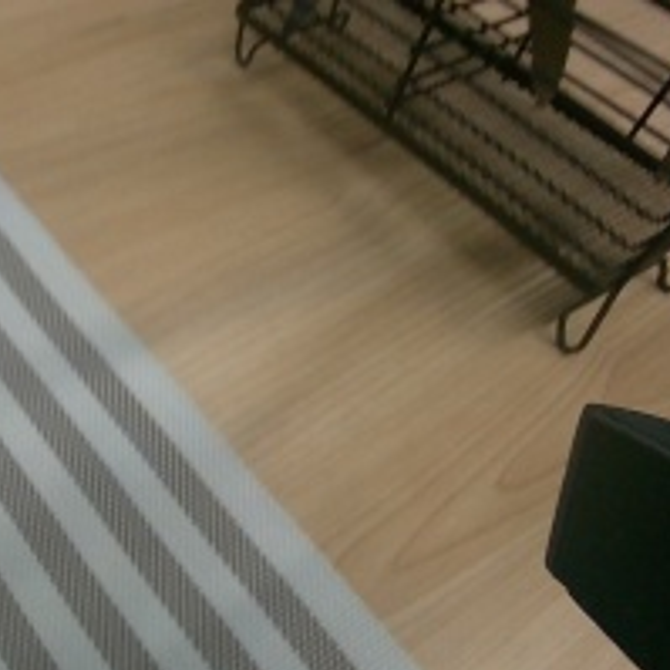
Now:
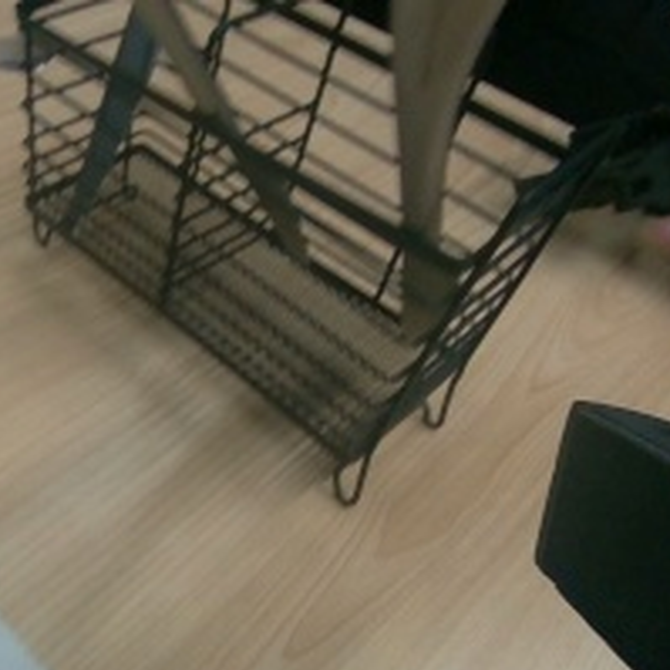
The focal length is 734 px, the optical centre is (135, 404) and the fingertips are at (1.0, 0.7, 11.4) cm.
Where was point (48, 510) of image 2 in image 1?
[248, 314]
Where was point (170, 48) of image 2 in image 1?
out of view
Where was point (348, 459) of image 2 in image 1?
[592, 296]
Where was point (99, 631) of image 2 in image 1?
[300, 434]
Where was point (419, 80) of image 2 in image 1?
out of view
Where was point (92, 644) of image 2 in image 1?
[293, 445]
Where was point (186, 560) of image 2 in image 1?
[393, 381]
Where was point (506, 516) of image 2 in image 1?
out of view
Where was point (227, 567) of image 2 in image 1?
[436, 394]
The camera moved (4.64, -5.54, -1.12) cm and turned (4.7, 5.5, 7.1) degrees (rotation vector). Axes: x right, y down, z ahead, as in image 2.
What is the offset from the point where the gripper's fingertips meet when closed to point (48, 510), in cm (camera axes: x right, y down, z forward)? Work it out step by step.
In image 1: (248, 314)
Lens distortion: small
With the camera's turn undone = (248, 314) rotated by (-4.7, -5.5, -7.1) degrees = (168, 366)
Disparity in y = 366 - 510 = -144 px
Pixels from centre = 366 - 404 = -38 px
Depth = (focal length · move down - pixels from centre · move ahead) / disparity = (734 · (-5.54) - (-38) · (-1.12)) / (-144) = (-4066.36 - 42.56) / (-144) = -4108.92 / (-144) = 28.5 cm
Right of the camera = (x - centre x) · depth / focal length = (48 - 135) · 28.5 / 734 = -3.4 cm
Down from the camera = (y - centre y) · depth / focal length = (510 - 404) · 28.5 / 734 = 4.1 cm
From the fingertips = (right, down, depth) - fingertips = (-3.4, 4.1, 28.5) - (1.0, 0.7, 11.4) = (-4.4, 3.4, 17.1) cm
Between the fingers? no
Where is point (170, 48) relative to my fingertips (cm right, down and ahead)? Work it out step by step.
In image 1: out of view, so can't triangulate
Depth ≈ 20.8 cm
Right of the camera = (x - centre x) · depth / focal length = (170 - 135) · 20.8 / 734 = 1.0 cm
Down from the camera = (y - centre y) · depth / focal length = (48 - 404) · 20.8 / 734 = -10.1 cm
From the fingertips = (right, down, depth) - fingertips = (1.0, -10.1, 20.8) - (1.0, 0.7, 11.4) = (0.0, -10.8, 9.4) cm
Between the fingers? no
